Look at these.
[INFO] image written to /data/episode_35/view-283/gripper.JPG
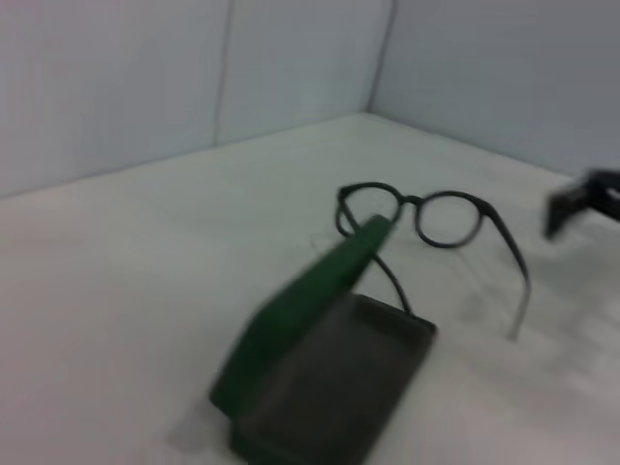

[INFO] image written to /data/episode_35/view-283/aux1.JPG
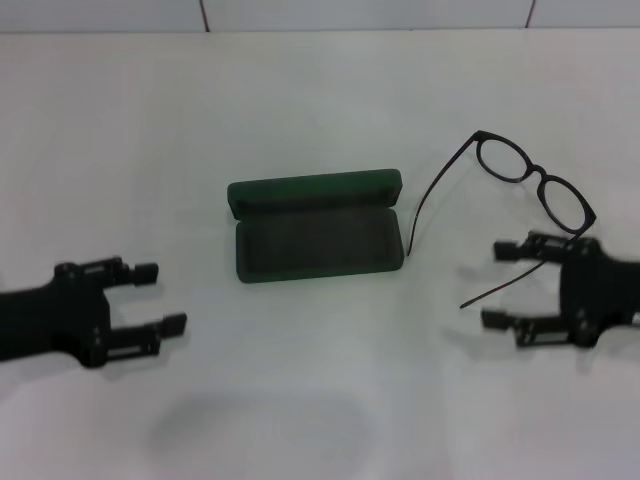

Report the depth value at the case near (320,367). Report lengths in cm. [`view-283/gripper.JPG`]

34.9 centimetres.

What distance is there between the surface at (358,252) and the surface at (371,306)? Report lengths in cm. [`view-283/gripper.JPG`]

8.9 centimetres.

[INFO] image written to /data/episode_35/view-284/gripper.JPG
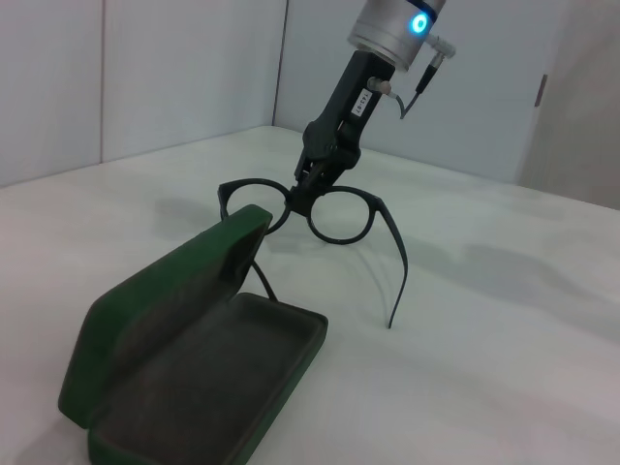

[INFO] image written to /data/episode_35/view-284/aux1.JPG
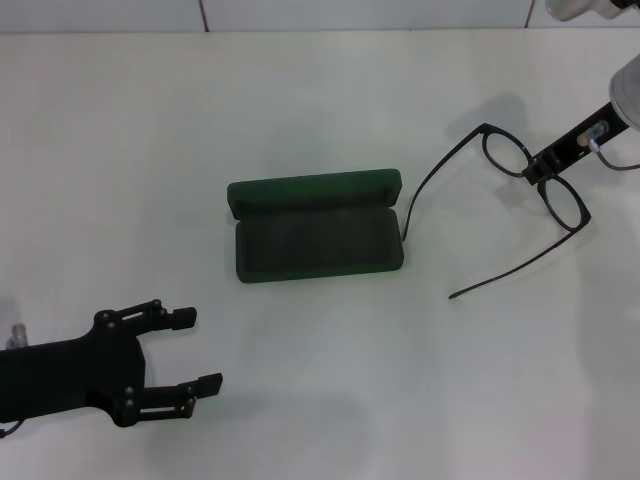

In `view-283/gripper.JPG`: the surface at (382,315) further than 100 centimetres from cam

No.

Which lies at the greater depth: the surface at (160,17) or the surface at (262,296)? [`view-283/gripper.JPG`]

The surface at (160,17).

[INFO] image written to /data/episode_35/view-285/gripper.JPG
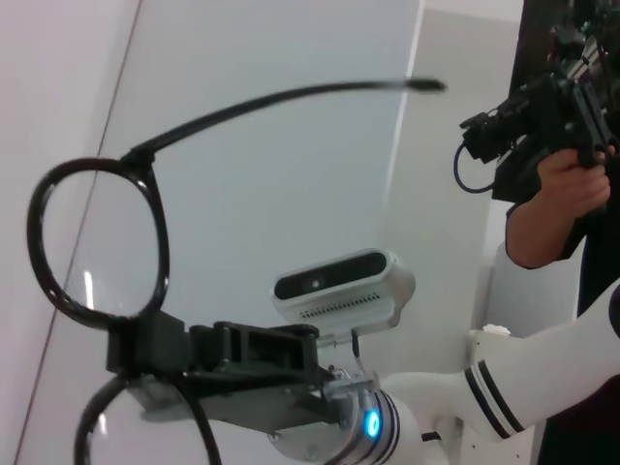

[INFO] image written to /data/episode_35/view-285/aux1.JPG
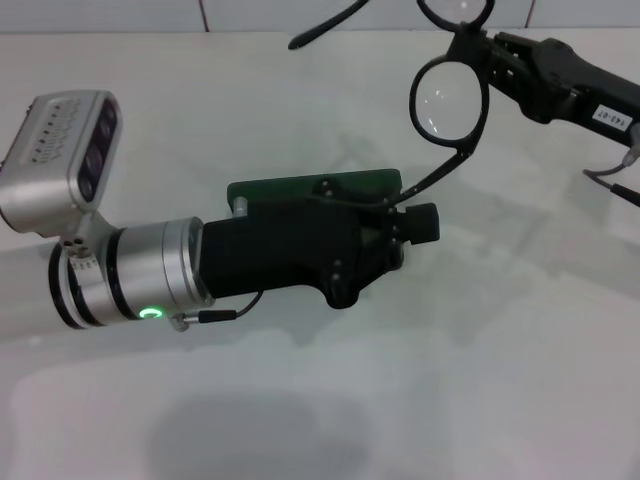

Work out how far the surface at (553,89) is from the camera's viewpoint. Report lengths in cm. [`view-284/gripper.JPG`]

80.3 centimetres.

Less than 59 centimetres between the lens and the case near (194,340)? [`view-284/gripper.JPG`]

Yes.

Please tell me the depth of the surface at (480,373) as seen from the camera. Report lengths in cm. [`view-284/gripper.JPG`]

37.7 centimetres.

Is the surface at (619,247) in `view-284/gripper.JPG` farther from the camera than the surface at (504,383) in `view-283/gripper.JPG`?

Yes.

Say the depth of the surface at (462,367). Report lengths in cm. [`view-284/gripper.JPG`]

38.0 centimetres.

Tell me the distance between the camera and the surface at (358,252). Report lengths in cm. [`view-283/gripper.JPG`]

33.1 centimetres.

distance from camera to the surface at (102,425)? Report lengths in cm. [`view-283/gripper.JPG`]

29.1 centimetres.

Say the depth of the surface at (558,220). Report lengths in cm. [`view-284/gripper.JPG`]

71.0 centimetres.

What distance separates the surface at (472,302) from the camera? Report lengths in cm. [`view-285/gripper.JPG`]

172.9 centimetres.

